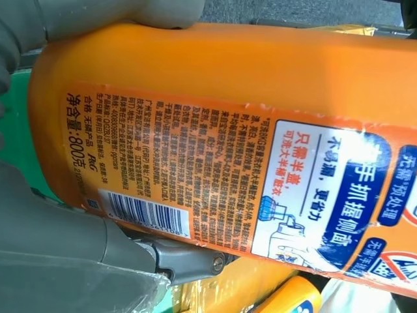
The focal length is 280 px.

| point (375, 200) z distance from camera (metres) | 0.070 |
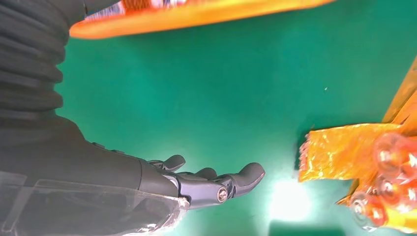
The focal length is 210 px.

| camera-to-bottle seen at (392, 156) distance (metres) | 0.279 |
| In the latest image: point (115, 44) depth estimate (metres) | 0.233 |
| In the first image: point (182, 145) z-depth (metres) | 0.079 |
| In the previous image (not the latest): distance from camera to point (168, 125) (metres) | 0.078 |
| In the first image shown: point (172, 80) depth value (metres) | 0.077 |
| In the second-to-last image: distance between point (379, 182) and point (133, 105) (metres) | 0.066 |
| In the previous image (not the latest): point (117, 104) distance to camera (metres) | 0.080 |
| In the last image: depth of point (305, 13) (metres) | 0.209 |
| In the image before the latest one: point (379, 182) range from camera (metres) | 0.068 |
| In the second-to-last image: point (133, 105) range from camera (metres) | 0.079 |
